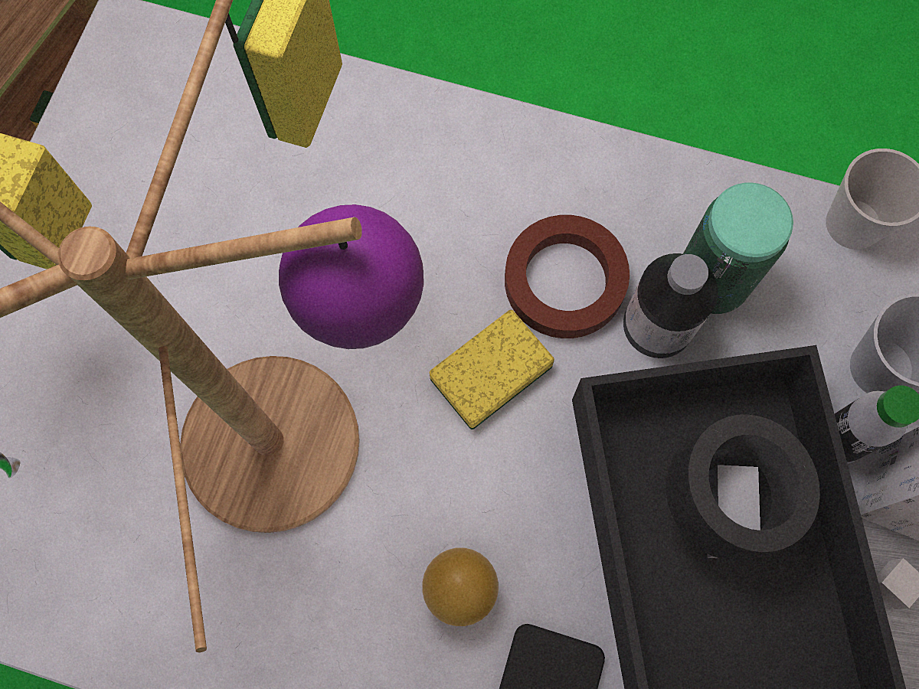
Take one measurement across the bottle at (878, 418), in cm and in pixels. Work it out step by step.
True size ≈ 4.2 cm
Edge pixels: (866, 394), (890, 443)
Size in pixels = √((890 − 866)² + (443 − 394)²) = 55 px
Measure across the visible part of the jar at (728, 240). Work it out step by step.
True size ≈ 6.8 cm
Edge pixels: (701, 218), (767, 271)
Size in pixels = √((767 − 701)² + (271 − 218)²) = 85 px
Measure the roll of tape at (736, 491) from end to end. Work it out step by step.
True size ≈ 11.9 cm
Edge pixels: (675, 522), (809, 455)
Size in pixels = √((809 − 675)² + (522 − 455)²) = 150 px
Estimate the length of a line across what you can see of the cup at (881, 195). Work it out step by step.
True size ≈ 9.4 cm
Edge pixels: (857, 249), (901, 152)
Size in pixels = √((901 − 857)² + (249 − 152)²) = 107 px
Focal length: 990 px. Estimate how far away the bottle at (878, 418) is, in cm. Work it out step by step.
Depth = focal length × true size / size in pixels = 990 × 4.2 / 55 = 75.6 cm
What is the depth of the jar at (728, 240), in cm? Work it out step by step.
Depth = focal length × true size / size in pixels = 990 × 6.8 / 85 = 79.2 cm
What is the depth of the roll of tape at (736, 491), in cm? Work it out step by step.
Depth = focal length × true size / size in pixels = 990 × 11.9 / 150 = 78.5 cm
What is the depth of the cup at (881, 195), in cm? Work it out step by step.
Depth = focal length × true size / size in pixels = 990 × 9.4 / 107 = 87.0 cm
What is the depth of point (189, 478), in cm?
86.3
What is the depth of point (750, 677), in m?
0.820
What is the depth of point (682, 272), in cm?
78.6
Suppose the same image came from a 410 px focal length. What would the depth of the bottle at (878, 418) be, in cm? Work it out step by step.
Depth = focal length × true size / size in pixels = 410 × 4.2 / 55 = 31.3 cm
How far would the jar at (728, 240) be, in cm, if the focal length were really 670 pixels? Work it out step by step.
Depth = focal length × true size / size in pixels = 670 × 6.8 / 85 = 53.6 cm
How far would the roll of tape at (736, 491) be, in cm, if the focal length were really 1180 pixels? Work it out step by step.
Depth = focal length × true size / size in pixels = 1180 × 11.9 / 150 = 93.6 cm
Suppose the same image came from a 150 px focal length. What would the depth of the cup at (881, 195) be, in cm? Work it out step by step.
Depth = focal length × true size / size in pixels = 150 × 9.4 / 107 = 13.2 cm
